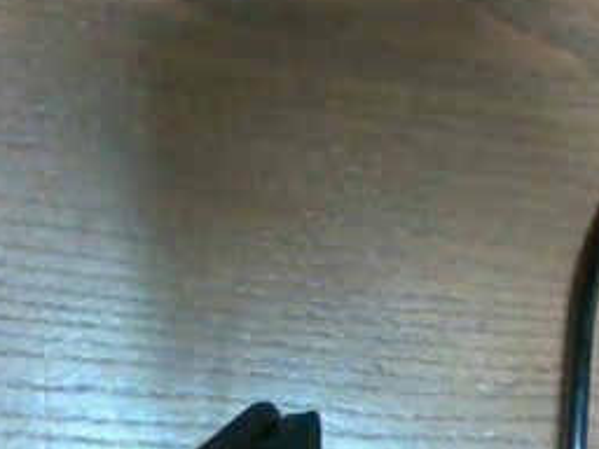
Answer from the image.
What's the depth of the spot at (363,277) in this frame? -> 165 mm or so.
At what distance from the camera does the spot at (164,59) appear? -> 159 mm, roughly.
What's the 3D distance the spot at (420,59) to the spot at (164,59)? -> 52 mm or so.
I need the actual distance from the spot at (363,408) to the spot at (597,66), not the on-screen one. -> My estimate is 93 mm.
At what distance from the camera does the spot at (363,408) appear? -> The camera is 168 mm from the spot at (363,408).
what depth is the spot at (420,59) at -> Roughly 162 mm from the viewpoint.
